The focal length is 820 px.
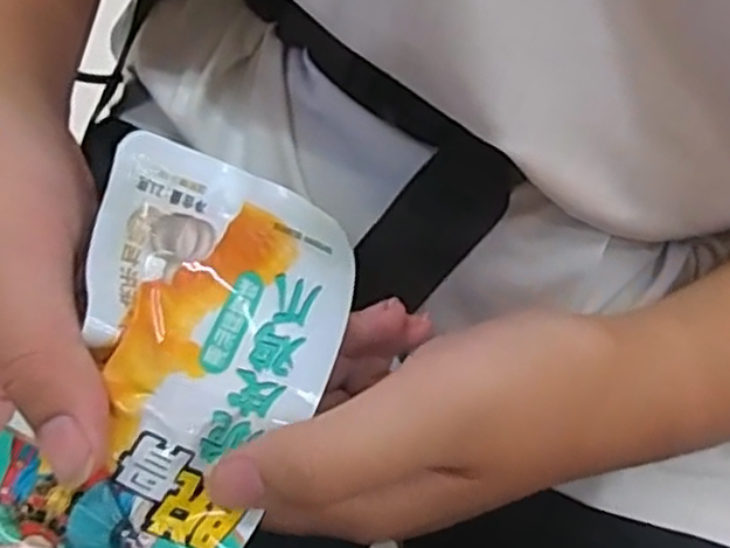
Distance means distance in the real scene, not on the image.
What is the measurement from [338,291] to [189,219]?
1.96 inches

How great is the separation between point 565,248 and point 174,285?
13.1 cm

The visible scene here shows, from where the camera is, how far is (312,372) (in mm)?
233

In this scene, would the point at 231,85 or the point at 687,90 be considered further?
the point at 231,85

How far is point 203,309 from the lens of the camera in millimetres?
236

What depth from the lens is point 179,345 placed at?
23.0cm

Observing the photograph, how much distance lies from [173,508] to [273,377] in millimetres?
44

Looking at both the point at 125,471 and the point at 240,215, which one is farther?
the point at 240,215

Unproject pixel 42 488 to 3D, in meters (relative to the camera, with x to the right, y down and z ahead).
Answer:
(-0.085, 0.058, 0.219)

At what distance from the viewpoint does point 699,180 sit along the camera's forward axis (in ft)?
0.829

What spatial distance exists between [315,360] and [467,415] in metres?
0.055

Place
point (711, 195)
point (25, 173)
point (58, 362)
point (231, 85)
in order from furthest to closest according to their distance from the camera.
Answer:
point (231, 85) > point (711, 195) > point (25, 173) > point (58, 362)

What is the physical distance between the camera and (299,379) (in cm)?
23.2

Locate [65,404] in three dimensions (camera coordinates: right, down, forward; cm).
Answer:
(-7.5, 3.4, 20.9)

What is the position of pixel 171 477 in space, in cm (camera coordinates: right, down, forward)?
(-5.1, 5.4, 21.6)

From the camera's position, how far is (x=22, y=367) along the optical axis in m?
0.209

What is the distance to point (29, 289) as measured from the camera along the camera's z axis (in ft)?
0.706

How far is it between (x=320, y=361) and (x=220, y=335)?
29 mm

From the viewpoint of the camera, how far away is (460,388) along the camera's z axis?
0.646ft

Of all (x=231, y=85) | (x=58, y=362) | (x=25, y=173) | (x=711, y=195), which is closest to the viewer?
(x=58, y=362)

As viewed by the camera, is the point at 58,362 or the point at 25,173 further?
the point at 25,173

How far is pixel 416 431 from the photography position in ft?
0.631

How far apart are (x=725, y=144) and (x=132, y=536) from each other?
0.660 ft
